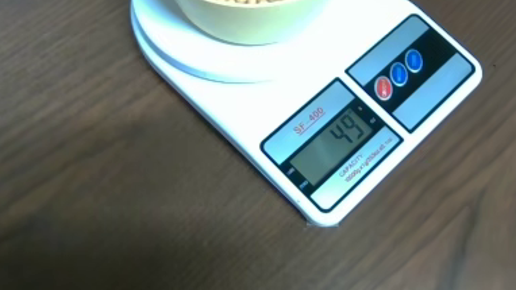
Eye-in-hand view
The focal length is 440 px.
please estimate depth for the pale yellow round bowl located at (262, 23)
Measure in m. Format: JSON
Answer: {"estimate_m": 0.224}
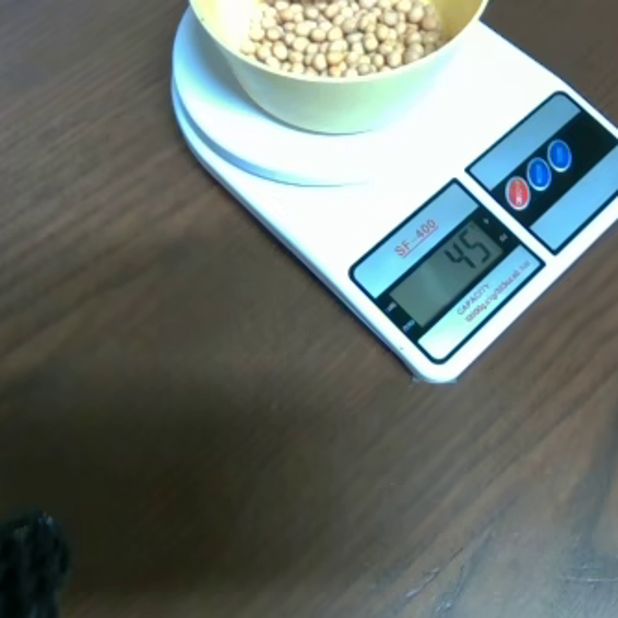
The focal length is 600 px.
please estimate depth for the pale yellow round bowl located at (322, 104)
Measure in m. Format: JSON
Answer: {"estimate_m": 0.224}
